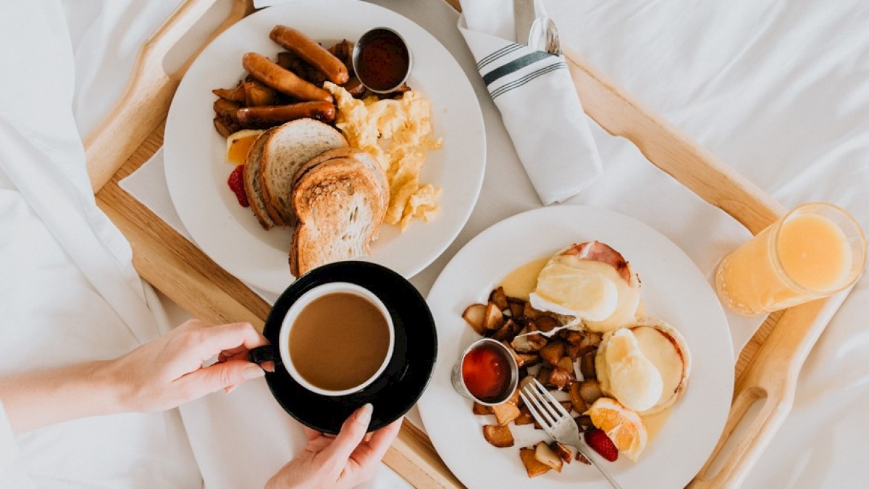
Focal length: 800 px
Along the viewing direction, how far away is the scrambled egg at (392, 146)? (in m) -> I'd say 0.77 m.
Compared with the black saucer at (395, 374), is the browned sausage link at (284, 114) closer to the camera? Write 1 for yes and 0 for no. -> 0
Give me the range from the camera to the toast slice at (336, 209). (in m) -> About 0.70 m from the camera.
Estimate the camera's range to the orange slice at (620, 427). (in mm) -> Somewhere near 703 mm.
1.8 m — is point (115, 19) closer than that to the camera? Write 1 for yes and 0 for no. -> 1
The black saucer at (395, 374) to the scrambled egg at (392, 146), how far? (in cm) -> Somewhere around 24 cm.
